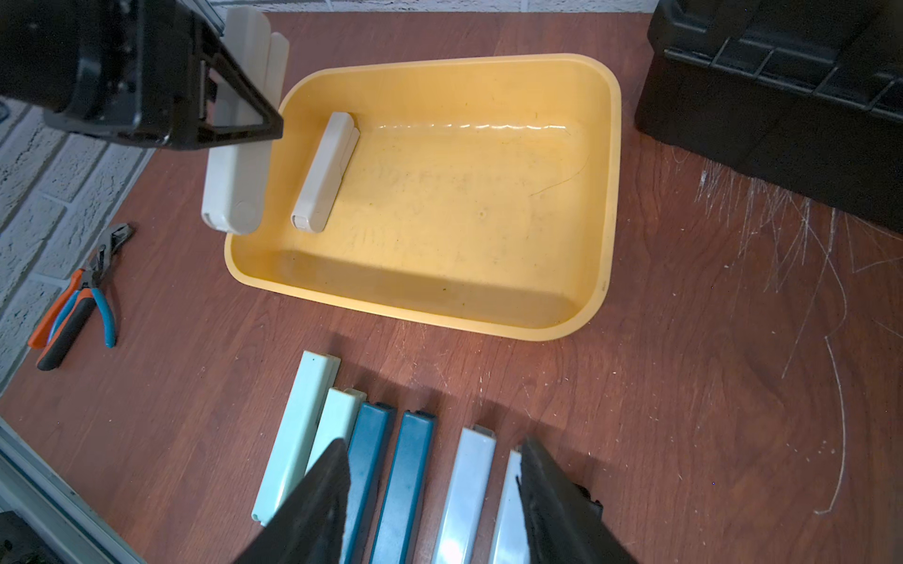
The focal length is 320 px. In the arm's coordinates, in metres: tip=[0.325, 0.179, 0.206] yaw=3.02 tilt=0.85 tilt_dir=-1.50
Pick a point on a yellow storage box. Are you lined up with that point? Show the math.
Yellow storage box: at (415, 313)
Spot straight below the gripper: (491, 427)
Error right in the image ≈ -0.049 m
Error up in the image ≈ 0.078 m
Image right, in the arm's axes = (cos(yaw), sin(yaw)) = (cos(3.02), sin(3.02)) = (-0.993, 0.121)
Image up, in the arm's axes = (-sin(yaw), cos(yaw)) = (-0.121, -0.993)
Move = error right × image right + error up × image up = -0.049 × (-0.993, 0.121) + 0.078 × (-0.121, -0.993) = (0.039, -0.083) m
Goal = tip + move = (0.325, 0.179) + (0.039, -0.083) = (0.364, 0.096) m
Length of the move = √(0.039² + (-0.083)²) = 0.092 m
Lined up (within 0.02 m)? 0.092 ≥ 0.02, so no
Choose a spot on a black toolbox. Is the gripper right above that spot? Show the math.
Black toolbox: at (781, 88)
Spot straight below the gripper: (491, 427)
Error right in the image ≈ 0.206 m
Error up in the image ≈ 0.195 m
Image right, in the arm's axes = (cos(yaw), sin(yaw)) = (cos(3.02), sin(3.02)) = (-0.993, 0.121)
Image up, in the arm's axes = (-sin(yaw), cos(yaw)) = (-0.121, -0.993)
Move = error right × image right + error up × image up = 0.206 × (-0.993, 0.121) + 0.195 × (-0.121, -0.993) = (-0.228, -0.169) m
Goal = tip + move = (0.325, 0.179) + (-0.228, -0.169) = (0.097, 0.010) m
Length of the move = √((-0.228)² + (-0.169)²) = 0.284 m
Lined up (within 0.02 m)? 0.284 ≥ 0.02, so no
